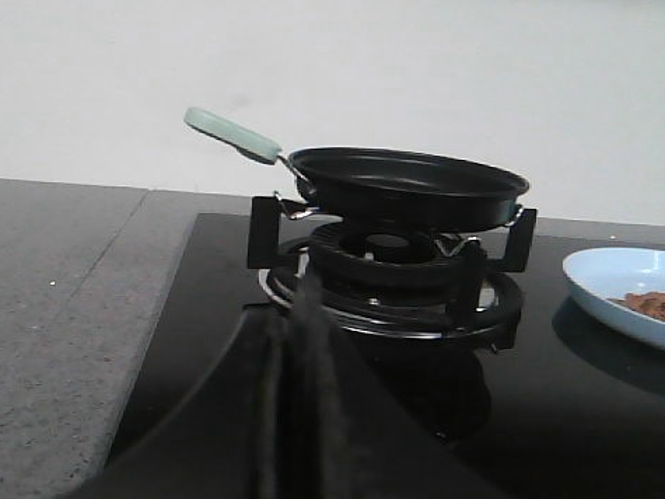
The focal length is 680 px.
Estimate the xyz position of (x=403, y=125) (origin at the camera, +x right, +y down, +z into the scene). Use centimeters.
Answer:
(7.8, -13.5, 74.5)

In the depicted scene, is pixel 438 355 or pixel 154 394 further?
pixel 438 355

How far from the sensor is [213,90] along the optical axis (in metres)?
0.718

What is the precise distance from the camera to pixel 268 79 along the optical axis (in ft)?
2.359

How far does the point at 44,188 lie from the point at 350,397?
0.688 m

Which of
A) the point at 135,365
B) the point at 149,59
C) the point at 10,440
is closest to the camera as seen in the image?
the point at 10,440

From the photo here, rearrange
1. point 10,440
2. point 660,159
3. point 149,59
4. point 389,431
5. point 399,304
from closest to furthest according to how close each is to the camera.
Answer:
point 389,431 < point 10,440 < point 399,304 < point 149,59 < point 660,159

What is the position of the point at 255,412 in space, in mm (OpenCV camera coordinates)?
(-10, 20, 87)

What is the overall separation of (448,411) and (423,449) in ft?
0.902

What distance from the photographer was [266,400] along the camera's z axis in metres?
0.097

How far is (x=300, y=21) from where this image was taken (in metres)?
0.702

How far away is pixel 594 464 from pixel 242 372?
25.9cm

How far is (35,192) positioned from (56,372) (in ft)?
1.292

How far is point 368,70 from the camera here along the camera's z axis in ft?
2.375

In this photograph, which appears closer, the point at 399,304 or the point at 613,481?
the point at 613,481

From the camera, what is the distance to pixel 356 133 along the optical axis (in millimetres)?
745

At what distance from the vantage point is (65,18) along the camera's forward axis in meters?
0.681

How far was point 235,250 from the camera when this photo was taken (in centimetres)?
56.0

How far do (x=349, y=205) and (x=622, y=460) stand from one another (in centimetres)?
19.4

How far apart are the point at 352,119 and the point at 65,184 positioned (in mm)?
320

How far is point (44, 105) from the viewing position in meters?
0.707

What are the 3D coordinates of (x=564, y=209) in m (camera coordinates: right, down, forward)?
(0.261, -0.046, 0.791)
